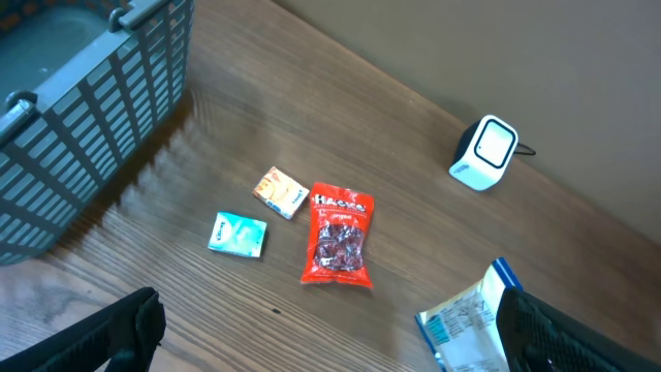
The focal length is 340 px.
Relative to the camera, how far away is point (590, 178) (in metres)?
0.730

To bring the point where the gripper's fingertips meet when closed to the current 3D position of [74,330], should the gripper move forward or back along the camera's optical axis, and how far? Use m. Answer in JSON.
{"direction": "back", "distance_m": 0.027}

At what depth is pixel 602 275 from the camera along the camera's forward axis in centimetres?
72.0

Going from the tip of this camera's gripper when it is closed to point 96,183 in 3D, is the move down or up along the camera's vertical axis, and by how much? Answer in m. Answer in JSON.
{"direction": "up", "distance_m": 0.038}

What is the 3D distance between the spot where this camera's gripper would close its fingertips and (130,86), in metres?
0.338

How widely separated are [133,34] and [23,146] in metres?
0.118

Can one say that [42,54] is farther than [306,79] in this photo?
No

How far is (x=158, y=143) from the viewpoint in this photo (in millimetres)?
515

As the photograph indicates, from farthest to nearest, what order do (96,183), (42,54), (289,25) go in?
(289,25) > (42,54) > (96,183)

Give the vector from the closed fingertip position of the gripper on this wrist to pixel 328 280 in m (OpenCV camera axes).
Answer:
(-0.002, 0.106, 0.405)

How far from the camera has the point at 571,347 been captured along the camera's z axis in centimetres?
6.7

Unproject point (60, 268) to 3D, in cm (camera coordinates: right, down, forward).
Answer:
(-34.7, 10.5, 42.5)

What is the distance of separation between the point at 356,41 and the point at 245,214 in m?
0.425

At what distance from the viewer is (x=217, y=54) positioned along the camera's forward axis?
1.963ft

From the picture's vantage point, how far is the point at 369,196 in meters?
0.593

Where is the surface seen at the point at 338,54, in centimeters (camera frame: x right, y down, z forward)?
(1.5, -27.2, 68.7)

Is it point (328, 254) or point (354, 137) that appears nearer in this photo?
point (328, 254)

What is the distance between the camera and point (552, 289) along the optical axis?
2.179 feet

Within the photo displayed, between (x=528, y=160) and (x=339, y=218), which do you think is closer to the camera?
(x=339, y=218)

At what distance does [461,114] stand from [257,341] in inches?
23.74

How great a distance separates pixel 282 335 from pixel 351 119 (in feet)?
1.299

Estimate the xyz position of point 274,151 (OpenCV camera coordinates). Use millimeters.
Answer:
(-97, -60, 572)

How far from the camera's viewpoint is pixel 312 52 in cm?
66.8

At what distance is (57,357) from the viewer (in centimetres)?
6.0

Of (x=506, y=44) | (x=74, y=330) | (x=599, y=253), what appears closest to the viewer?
(x=74, y=330)

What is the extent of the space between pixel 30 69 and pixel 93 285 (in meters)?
0.321
